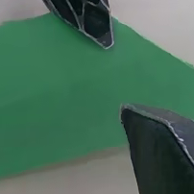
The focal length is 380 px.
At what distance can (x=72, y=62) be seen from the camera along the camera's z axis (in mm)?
183

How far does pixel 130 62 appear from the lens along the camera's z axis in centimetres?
19.0

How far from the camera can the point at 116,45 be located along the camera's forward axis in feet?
0.62

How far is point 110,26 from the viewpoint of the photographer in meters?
0.18

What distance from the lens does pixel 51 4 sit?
0.597 ft

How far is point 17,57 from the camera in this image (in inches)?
7.04
